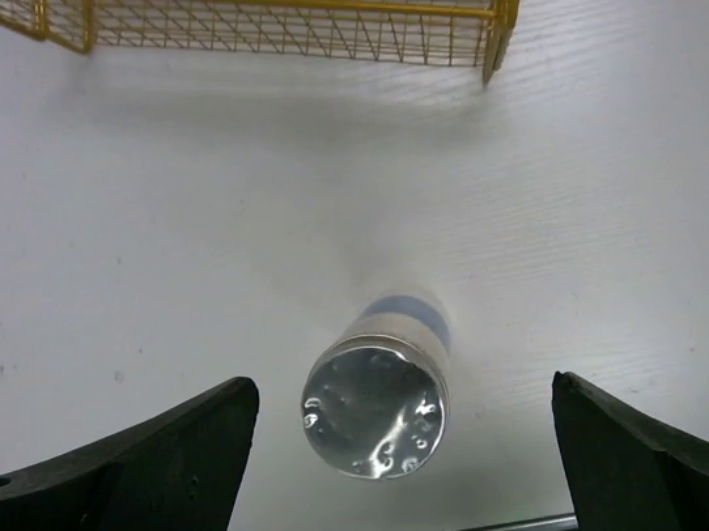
Query: how far to the basket at pixel (x=408, y=32) from the fingertips
Result: 24.9 cm.
